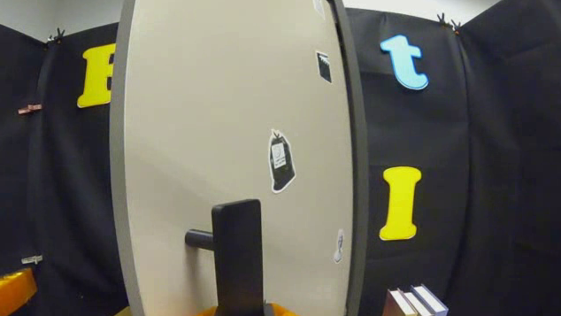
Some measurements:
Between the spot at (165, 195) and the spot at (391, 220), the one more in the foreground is the spot at (165, 195).
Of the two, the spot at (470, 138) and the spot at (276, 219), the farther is the spot at (470, 138).
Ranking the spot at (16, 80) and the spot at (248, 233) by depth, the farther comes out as the spot at (16, 80).
